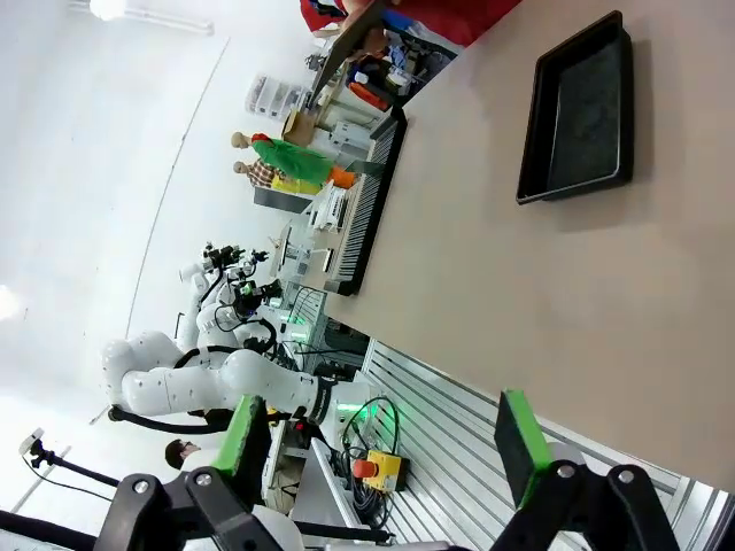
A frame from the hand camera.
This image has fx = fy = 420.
Question: Between the tray at [579, 110] and the spot at pixel [218, 374], which is further from where the shot was taken?
Answer: The spot at pixel [218, 374].

Question: Am I right that the spot at pixel [289, 150] is closer to the camera than the spot at pixel [494, 290], or not?
Answer: No.

Question: camera distance: the spot at pixel [601, 369] less than the spot at pixel [98, 204]?
Answer: Yes.

